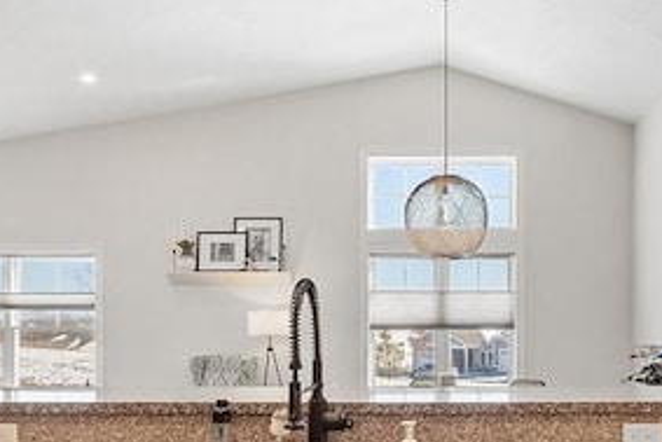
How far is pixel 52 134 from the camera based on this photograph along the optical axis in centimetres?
759

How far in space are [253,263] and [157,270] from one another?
795 mm

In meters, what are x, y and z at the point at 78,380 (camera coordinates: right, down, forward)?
(-2.03, 1.30, 7.38)

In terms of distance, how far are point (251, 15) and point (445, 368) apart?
3154mm

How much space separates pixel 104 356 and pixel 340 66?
9.73ft

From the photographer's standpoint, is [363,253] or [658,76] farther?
[363,253]

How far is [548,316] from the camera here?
700cm

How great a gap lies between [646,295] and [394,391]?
475 cm

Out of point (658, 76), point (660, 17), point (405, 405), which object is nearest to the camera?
point (405, 405)

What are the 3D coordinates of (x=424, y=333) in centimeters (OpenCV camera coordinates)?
(76, 91, 712)

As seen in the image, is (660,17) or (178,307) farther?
(178,307)

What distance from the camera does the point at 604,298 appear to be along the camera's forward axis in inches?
276

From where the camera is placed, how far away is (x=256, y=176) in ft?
24.2

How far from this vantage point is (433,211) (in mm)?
5197

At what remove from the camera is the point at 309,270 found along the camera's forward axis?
23.7 feet

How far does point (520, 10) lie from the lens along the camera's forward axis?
5.49 meters

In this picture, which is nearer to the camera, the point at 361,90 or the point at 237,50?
the point at 237,50

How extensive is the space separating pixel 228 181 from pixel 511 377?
9.16ft

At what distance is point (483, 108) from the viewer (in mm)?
7281

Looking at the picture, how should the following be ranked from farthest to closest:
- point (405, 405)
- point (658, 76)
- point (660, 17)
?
point (658, 76) > point (660, 17) > point (405, 405)

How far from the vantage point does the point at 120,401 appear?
229 cm

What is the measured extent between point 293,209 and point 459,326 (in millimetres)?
1639

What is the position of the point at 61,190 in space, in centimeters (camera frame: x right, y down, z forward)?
(-214, -22, 752)
